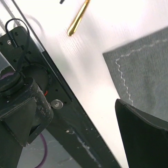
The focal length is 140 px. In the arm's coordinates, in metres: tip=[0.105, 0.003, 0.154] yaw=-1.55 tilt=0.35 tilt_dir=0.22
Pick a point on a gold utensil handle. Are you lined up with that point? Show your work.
Gold utensil handle: at (79, 17)
Where the gripper would land: (82, 55)
Offset right in the image: about -0.007 m
Offset up in the image: about 0.068 m
Image right, in the arm's axes = (cos(yaw), sin(yaw)) = (cos(-1.55), sin(-1.55)) = (0.021, -1.000)
Image up, in the arm's axes = (-sin(yaw), cos(yaw)) = (1.000, 0.021)
Move = offset right * image right + offset up * image up = -0.007 * (0.021, -1.000) + 0.068 * (1.000, 0.021) = (0.068, 0.008) m
New position = tip + move = (0.105, 0.003) + (0.068, 0.008) = (0.173, 0.011) m
Distance to move = sqrt(0.068^2 + 0.008^2) = 0.068 m
Lined up (within 0.02 m)? 0.068 >= 0.02, so no
